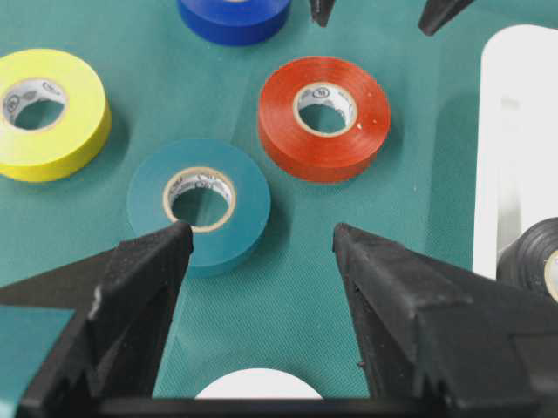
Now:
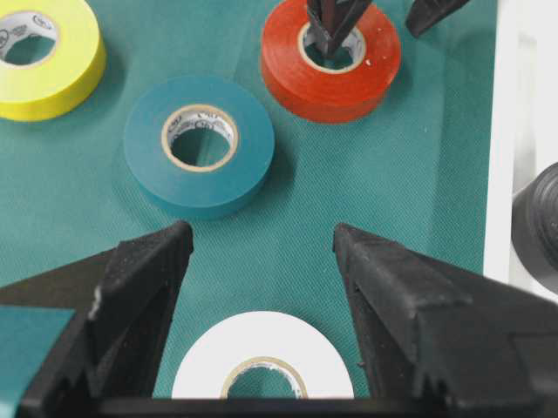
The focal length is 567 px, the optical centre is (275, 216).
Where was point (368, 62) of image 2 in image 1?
[359, 125]
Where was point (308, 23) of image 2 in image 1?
[302, 88]
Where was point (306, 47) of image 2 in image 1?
[300, 111]
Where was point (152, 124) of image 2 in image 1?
[154, 185]
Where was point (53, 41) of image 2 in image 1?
[62, 105]
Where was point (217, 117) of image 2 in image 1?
[216, 179]
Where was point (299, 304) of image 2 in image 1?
[294, 359]
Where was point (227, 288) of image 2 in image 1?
[225, 344]
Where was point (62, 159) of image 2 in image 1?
[67, 218]
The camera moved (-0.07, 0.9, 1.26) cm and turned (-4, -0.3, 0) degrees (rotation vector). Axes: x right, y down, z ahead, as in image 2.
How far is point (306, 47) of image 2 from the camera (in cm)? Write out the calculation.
In image 1: (300, 111)
Lens distortion: small
Corrected for the turn = (300, 111) rotated by (4, 0.3, 0) degrees = (303, 69)
Parallax in y = 69 - 47 = 22 px
Pixels from centre = 69 - 216 = -147 px
Depth = (focal length · move down - pixels from centre · move ahead) / parallax = (567 · 0.9 - (-147) · 1.26) / 22 = (510.3 - (-185.22)) / 22 = 695.52 / 22 = 31.6 cm
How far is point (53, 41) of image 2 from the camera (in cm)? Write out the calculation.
In image 1: (62, 105)
Lens distortion: small
Corrected for the turn = (62, 105) rotated by (4, 0.3, 0) degrees = (62, 64)
Parallax in y = 64 - 41 = 23 px
Pixels from centre = 64 - 216 = -152 px
Depth = (focal length · move down - pixels from centre · move ahead) / parallax = (567 · 0.9 - (-152) · 1.26) / 23 = (510.3 - (-191.52)) / 23 = 701.82 / 23 = 30.5 cm
